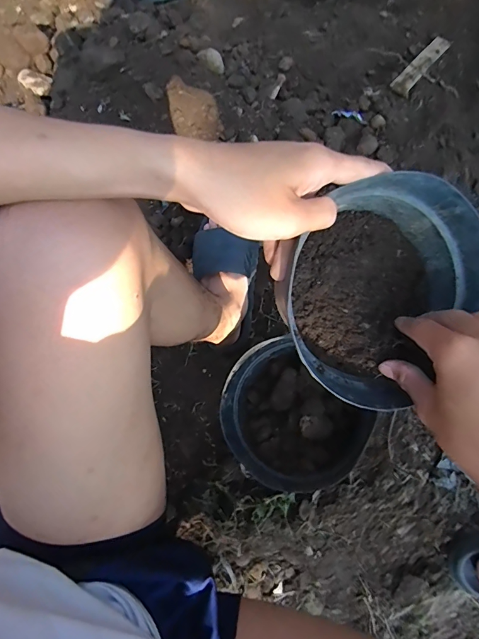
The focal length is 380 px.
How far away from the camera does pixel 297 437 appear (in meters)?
0.592

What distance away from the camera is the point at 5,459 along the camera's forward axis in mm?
300

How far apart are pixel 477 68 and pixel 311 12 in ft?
1.391

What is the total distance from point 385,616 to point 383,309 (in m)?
0.578

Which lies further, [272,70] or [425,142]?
[272,70]

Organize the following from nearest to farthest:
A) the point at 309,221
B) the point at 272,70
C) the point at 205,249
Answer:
the point at 309,221, the point at 205,249, the point at 272,70

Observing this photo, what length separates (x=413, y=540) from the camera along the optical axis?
64.5 centimetres

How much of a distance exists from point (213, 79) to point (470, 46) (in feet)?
2.095

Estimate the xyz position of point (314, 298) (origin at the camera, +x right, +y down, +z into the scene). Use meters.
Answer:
(0.066, -0.019, 0.335)

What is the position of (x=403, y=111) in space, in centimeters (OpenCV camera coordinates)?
(33.1, -41.9, 76.5)

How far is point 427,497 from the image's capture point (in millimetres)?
646

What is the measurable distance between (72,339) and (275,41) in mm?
981

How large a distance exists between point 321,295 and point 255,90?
0.680m

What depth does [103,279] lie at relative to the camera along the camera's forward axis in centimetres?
24.3

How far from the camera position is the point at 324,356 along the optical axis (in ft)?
1.095

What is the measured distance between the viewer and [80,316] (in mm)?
246

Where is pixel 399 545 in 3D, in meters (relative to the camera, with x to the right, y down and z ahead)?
(0.272, 0.383, 0.644)

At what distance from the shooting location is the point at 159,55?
75.4 centimetres

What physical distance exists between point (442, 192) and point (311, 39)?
33.75 inches

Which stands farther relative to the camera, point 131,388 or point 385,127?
point 385,127

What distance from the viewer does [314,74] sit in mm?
899

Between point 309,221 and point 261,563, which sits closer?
point 309,221

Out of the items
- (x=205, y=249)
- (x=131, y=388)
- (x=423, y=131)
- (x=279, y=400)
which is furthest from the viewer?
(x=423, y=131)
